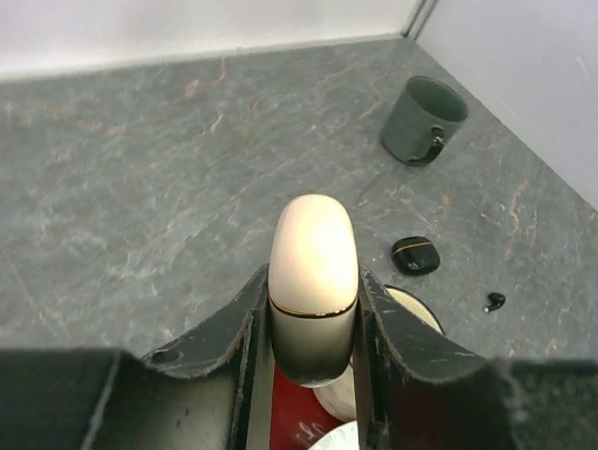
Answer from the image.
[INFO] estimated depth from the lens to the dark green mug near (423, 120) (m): 0.527
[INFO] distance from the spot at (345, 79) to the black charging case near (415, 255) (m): 0.335
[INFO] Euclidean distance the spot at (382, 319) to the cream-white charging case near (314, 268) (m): 0.019
